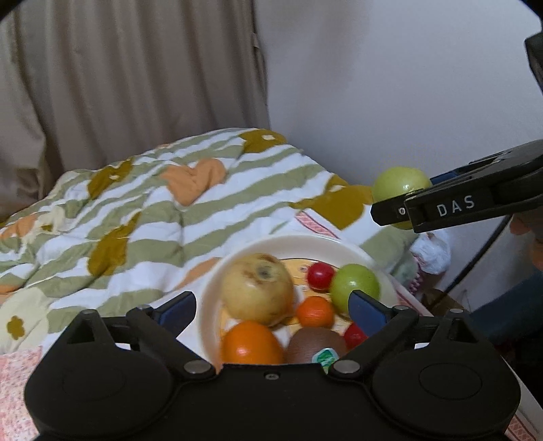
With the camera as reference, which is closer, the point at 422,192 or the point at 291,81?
the point at 422,192

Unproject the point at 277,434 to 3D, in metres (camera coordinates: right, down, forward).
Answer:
(0.001, 0.040, 0.040)

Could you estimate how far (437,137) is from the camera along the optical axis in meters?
0.547

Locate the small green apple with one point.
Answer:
(355, 284)

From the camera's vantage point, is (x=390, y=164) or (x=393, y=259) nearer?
(x=393, y=259)

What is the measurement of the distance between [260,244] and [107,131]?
1.162 m

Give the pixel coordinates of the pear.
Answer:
[258, 288]

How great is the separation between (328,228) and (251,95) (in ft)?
3.638

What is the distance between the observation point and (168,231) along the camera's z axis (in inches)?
23.65

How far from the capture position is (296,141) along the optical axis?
3.717ft

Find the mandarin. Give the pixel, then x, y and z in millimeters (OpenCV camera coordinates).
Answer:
(315,311), at (39, 68, 222)

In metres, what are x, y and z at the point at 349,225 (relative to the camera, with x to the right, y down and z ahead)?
(0.156, -0.023, 0.498)

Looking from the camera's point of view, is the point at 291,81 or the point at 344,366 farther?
the point at 291,81

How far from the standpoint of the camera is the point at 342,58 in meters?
0.674

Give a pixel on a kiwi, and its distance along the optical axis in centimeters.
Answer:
(316, 344), 18.5 centimeters

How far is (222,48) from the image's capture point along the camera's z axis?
987 mm

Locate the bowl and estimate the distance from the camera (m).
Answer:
[307,243], 0.297 m

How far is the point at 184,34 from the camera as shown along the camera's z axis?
840 millimetres

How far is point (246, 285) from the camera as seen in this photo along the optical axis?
21.3cm

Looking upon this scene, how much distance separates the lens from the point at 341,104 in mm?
793

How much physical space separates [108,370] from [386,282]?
25.2 cm

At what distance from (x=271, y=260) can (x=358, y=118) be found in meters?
0.742
